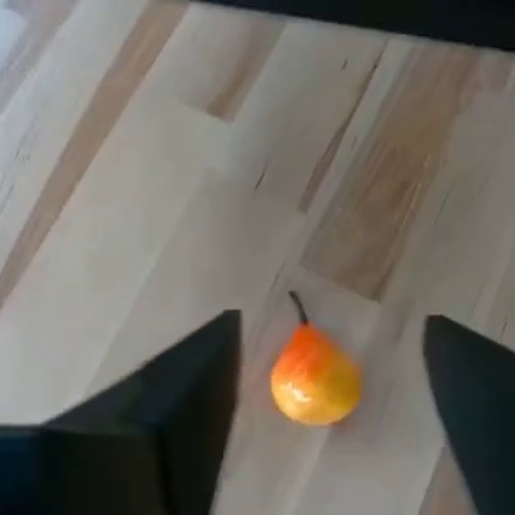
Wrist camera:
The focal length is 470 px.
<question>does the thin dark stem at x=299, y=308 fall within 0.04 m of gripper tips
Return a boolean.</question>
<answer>false</answer>
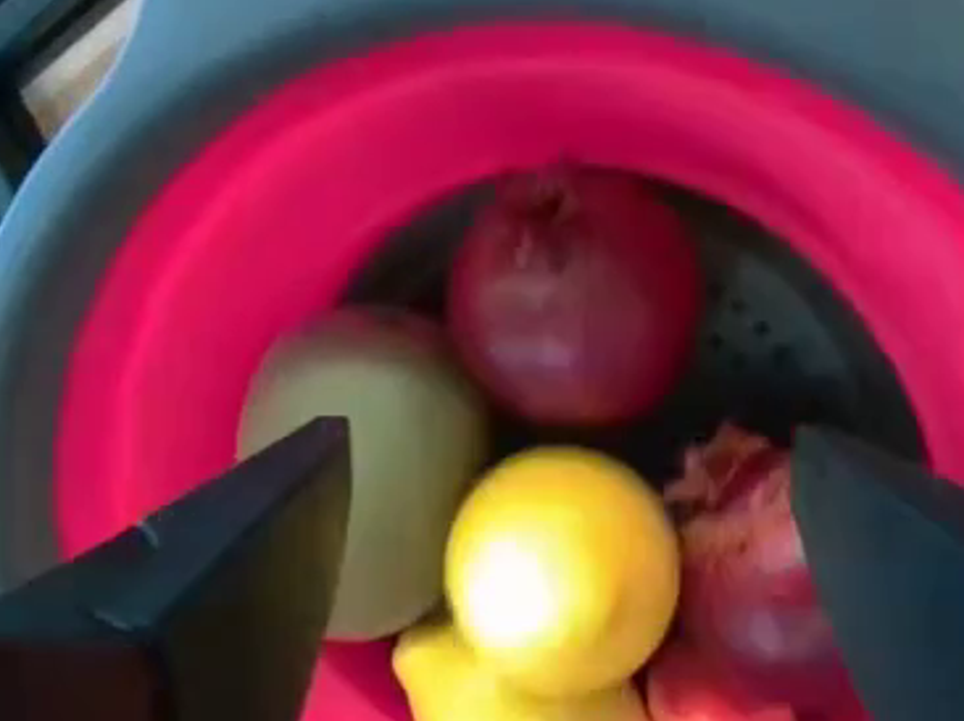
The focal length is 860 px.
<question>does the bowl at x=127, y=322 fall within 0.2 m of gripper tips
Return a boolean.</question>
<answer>true</answer>
